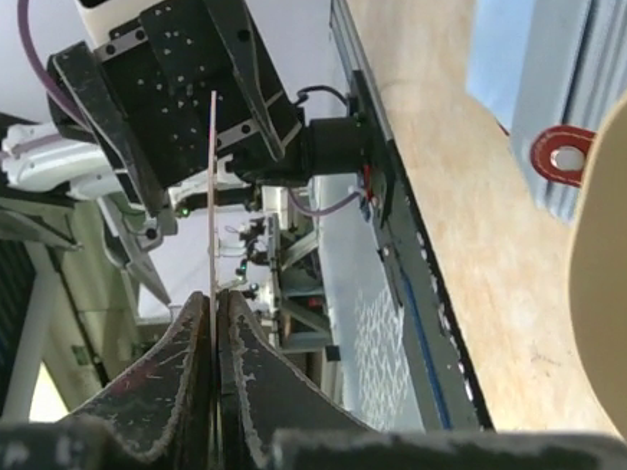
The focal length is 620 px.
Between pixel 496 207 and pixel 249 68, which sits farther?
pixel 496 207

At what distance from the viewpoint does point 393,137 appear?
2.033ft

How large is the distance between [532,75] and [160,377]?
0.24 metres

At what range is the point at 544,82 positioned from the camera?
0.867ft

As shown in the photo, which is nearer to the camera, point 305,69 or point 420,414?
point 420,414

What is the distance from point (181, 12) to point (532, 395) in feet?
0.94

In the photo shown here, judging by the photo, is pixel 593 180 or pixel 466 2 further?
pixel 466 2

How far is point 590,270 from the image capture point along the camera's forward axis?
200 mm

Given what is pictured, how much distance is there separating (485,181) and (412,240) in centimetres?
17.8

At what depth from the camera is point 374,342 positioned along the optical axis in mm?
744

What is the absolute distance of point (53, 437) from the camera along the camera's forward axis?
0.03 m

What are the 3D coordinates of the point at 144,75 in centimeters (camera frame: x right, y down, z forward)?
(-10.3, -9.7, 36.7)

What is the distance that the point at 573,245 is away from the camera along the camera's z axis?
198mm

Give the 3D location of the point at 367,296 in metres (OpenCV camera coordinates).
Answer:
(0.063, 0.075, 0.783)

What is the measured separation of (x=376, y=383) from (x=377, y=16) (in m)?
0.41

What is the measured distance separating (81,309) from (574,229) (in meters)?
4.22

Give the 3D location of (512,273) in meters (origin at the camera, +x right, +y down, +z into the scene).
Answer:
(0.108, 0.021, 0.359)

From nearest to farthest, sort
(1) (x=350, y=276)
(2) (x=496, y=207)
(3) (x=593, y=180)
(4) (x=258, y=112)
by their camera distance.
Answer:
(3) (x=593, y=180)
(4) (x=258, y=112)
(2) (x=496, y=207)
(1) (x=350, y=276)

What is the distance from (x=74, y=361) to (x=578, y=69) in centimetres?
421.5

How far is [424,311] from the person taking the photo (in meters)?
0.54

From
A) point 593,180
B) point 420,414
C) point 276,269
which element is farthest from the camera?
point 276,269

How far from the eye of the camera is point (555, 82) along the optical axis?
25.1cm

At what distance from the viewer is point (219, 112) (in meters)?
0.38
